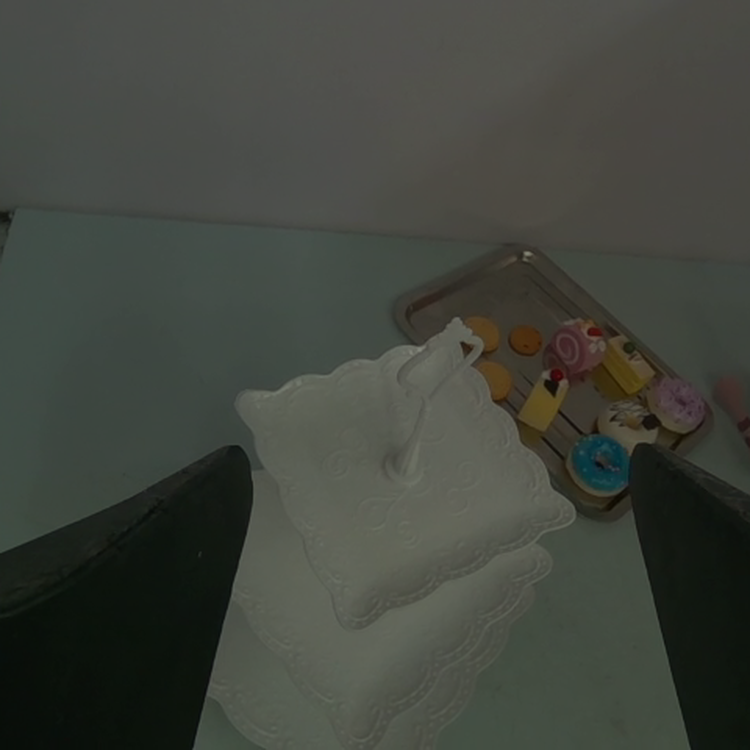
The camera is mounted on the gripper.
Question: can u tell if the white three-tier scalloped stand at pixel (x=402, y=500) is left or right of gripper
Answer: left

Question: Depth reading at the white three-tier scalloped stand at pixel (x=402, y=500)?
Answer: 37.3 centimetres

